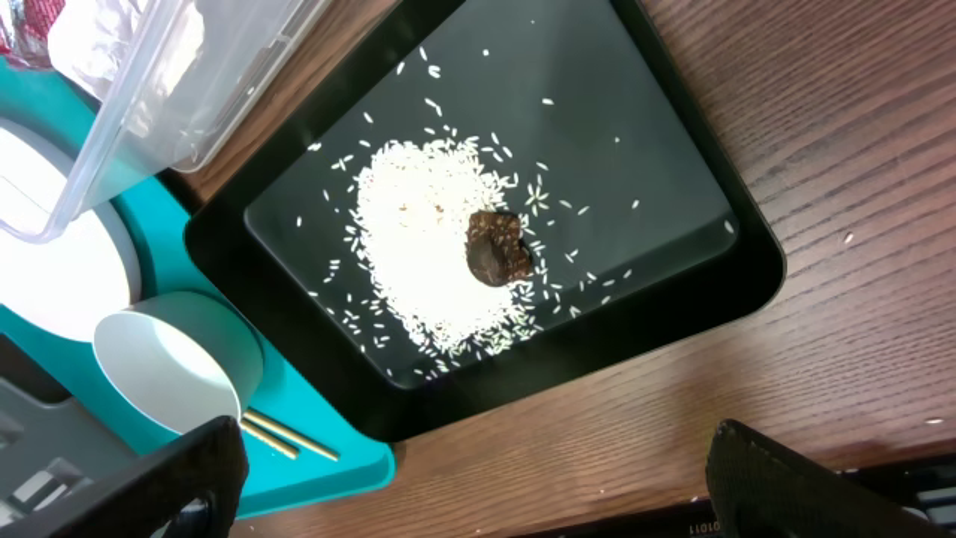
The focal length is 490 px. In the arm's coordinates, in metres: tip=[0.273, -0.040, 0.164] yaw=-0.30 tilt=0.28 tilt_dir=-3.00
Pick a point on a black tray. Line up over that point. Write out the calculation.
Black tray: pixel (708, 271)
Where the gripper would land: (565, 162)
Error right in the image ≈ 0.076 m
Error up in the image ≈ -0.048 m
Image right, in the arm's axes = (cos(yaw), sin(yaw)) = (cos(-0.30), sin(-0.30)) = (0.955, -0.296)
Image up, in the arm's axes = (-sin(yaw), cos(yaw)) = (0.296, 0.955)
Move = error right × image right + error up × image up = 0.076 × (0.955, -0.296) + (-0.048) × (0.296, 0.955) = (0.058, -0.068) m
Target = tip + move = (0.273, -0.040) + (0.058, -0.068) = (0.331, -0.108) m
Length of the move = √(0.058² + (-0.068)²) = 0.089 m
Already lined up (within 0.02 m)? 0.089 ≥ 0.02, so no
